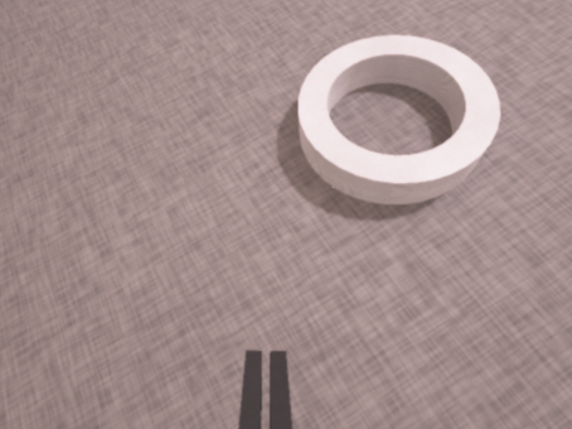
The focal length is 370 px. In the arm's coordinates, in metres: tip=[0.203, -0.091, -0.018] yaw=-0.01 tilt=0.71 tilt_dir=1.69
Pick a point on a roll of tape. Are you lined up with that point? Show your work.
Roll of tape: at (413, 71)
Where the gripper would land if lowered vertically: (282, 386)
Error right in the picture ≈ 0.088 m
Error up in the picture ≈ 0.181 m
Picture right, in the arm's axes = (cos(yaw), sin(yaw)) = (cos(-0.01), sin(-0.01)) = (1.000, -0.010)
Picture up, in the arm's axes = (-sin(yaw), cos(yaw)) = (0.010, 1.000)
Move = error right × picture right + error up × picture up = 0.088 × (1.000, -0.010) + 0.181 × (0.010, 1.000) = (0.090, 0.180) m
New position = tip + move = (0.203, -0.091) + (0.090, 0.180) = (0.293, 0.089) m
Length of the move = √(0.090² + 0.180²) = 0.201 m
Lined up (within 0.02 m)? 0.201 ≥ 0.02, so no
